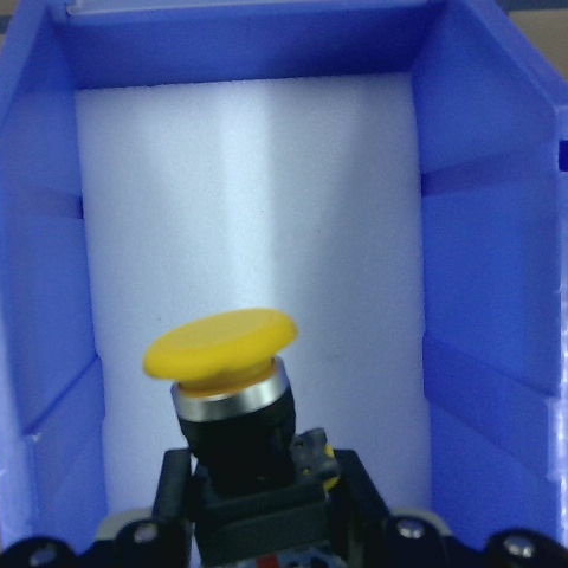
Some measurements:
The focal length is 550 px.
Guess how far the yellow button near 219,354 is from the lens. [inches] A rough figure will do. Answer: 6in or so.
